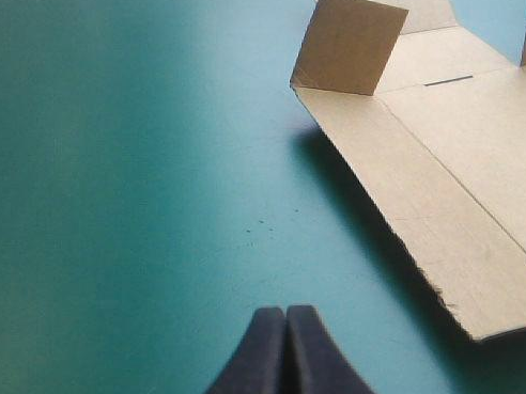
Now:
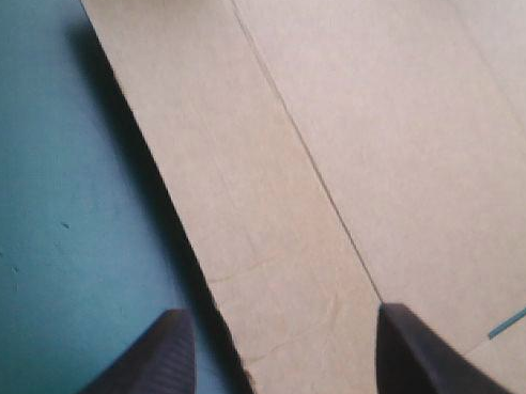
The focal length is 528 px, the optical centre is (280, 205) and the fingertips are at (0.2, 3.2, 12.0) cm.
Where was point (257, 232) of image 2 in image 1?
[417, 202]
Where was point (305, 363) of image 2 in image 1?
[466, 274]
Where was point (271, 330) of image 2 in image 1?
[435, 251]
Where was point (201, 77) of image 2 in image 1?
[370, 135]
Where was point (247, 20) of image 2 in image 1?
[397, 113]
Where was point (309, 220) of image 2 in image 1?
[457, 204]
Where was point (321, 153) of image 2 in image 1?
[461, 174]
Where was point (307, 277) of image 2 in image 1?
[460, 231]
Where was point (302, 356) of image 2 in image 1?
[463, 269]
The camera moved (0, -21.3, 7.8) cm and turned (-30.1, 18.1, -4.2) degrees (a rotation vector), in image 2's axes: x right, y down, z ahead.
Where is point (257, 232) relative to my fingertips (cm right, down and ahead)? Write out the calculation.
Same point in image 1: (417, 202)
Lens distortion: small
Without the rotation = (417, 202) rotated by (30.1, -18.1, 4.2) degrees = (262, -96)
Disparity in y = -96 - 232 = -328 px
Pixels from centre = -96 - 205 = -301 px
Depth = (focal length * move down - pixels from centre * move ahead) / disparity = (528 * (-21.3) - (-301) * 7.8) / (-328) = (-11246.4 - (-2347.8)) / (-328) = -8898.6 / (-328) = 27.1 cm
Right of the camera = (x - centre x) * depth / focal length = (257 - 280) * 27.1 / 528 = -1.2 cm
Down from the camera = (y - centre y) * depth / focal length = (232 - 205) * 27.1 / 528 = 1.4 cm
Offset = (right, down, depth) - fingertips = (-1.2, 1.4, 27.1) - (0.2, 3.2, 12.0) = (-1.4, -1.8, 15.1) cm
Between the fingers? no
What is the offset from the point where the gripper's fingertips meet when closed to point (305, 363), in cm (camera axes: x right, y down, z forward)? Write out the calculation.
Same point in image 1: (466, 274)
Lens distortion: small
Without the rotation = (466, 274) rotated by (30.1, -18.1, 4.2) degrees = (300, -5)
Disparity in y = -5 - 363 = -368 px
Pixels from centre = -5 - 205 = -210 px
Depth = (focal length * move down - pixels from centre * move ahead) / disparity = (528 * (-21.3) - (-210) * 7.8) / (-368) = (-11246.4 - (-1638)) / (-368) = -9608.4 / (-368) = 26.1 cm
Right of the camera = (x - centre x) * depth / focal length = (305 - 280) * 26.1 / 528 = 1.2 cm
Down from the camera = (y - centre y) * depth / focal length = (363 - 205) * 26.1 / 528 = 7.8 cm
Offset = (right, down, depth) - fingertips = (1.2, 7.8, 26.1) - (0.2, 3.2, 12.0) = (1.0, 4.6, 14.1) cm
Between the fingers? no
